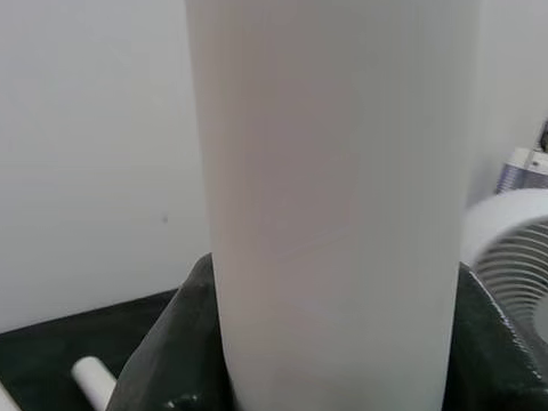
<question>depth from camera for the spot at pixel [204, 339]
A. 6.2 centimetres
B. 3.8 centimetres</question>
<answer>A</answer>
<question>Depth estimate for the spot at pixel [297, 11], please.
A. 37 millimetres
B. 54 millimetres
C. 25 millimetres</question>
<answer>B</answer>
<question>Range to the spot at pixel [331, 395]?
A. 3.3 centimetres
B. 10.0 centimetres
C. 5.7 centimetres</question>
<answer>C</answer>
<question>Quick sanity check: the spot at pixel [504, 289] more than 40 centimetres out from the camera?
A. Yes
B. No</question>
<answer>A</answer>
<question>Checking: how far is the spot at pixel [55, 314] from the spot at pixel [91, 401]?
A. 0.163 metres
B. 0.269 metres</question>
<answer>A</answer>
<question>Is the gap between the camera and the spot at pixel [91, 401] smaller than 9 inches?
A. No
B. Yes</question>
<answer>A</answer>
